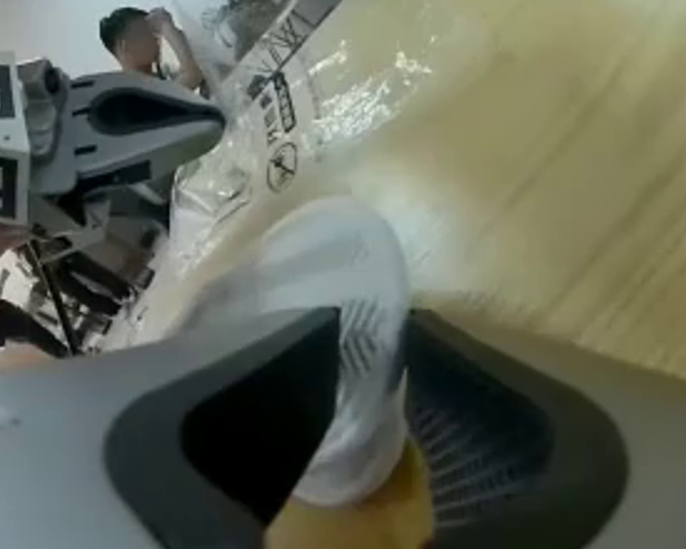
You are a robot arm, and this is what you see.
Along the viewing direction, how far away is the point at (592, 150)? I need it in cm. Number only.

12.6

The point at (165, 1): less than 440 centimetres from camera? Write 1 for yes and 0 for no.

1

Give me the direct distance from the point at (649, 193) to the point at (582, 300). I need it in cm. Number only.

4.4

